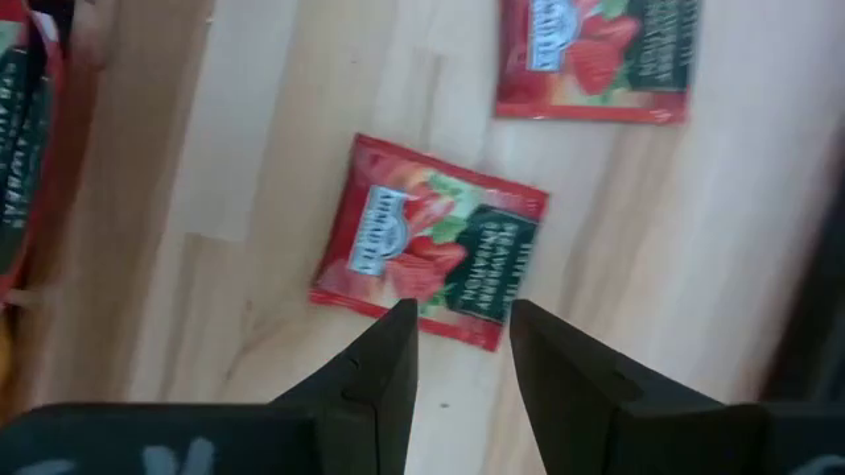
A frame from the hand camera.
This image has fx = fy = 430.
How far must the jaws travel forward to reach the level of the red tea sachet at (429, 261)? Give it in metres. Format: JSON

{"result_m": 0.052}

